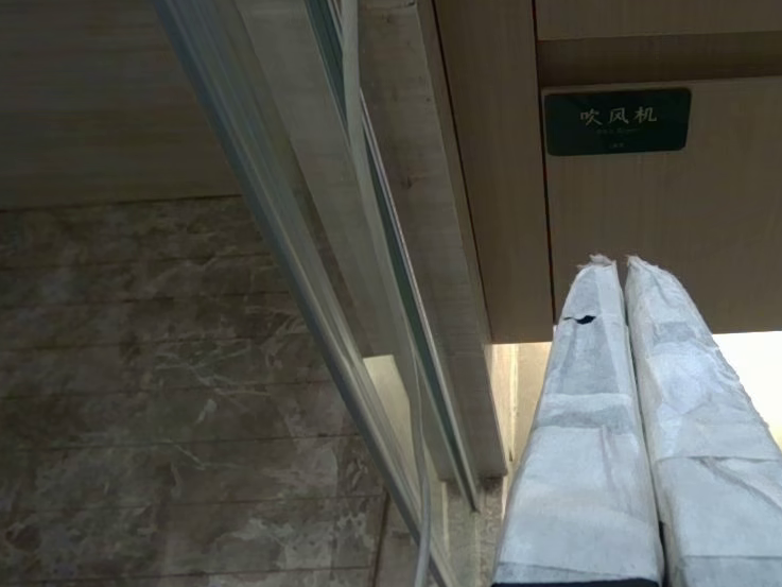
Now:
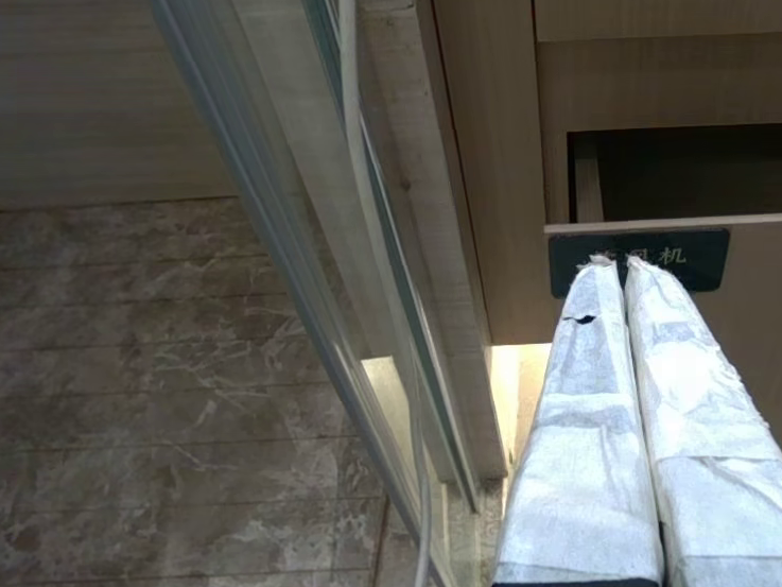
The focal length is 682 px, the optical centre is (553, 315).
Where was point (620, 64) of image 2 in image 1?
[620, 63]
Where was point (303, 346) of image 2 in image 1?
[305, 345]
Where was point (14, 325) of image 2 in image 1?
[14, 324]
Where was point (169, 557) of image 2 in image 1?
[169, 556]
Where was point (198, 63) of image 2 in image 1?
[202, 60]
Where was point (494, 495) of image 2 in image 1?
[494, 493]
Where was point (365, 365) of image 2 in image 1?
[366, 363]
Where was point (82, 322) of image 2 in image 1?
[82, 321]
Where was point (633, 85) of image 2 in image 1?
[634, 84]
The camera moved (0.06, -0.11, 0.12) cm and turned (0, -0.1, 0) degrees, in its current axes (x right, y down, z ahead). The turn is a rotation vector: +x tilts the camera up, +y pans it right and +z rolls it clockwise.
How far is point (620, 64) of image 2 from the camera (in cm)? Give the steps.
Same point in image 1: (620, 63)
Lens distortion: small
Corrected for the turn = (620, 63) rotated by (0, 0.1, 0) degrees = (621, 63)
Disparity in x = 621 - 620 = 1 px, too small to triangulate
Estimated depth ≈ 44.5 cm
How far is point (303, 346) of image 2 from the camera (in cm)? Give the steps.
Same point in image 1: (305, 345)
Lens distortion: small
Corrected for the turn = (305, 345) rotated by (0, 0.1, 0) degrees = (306, 345)
Disparity in x = 306 - 303 = 3 px, too small to triangulate
Estimated depth ≈ 90.4 cm
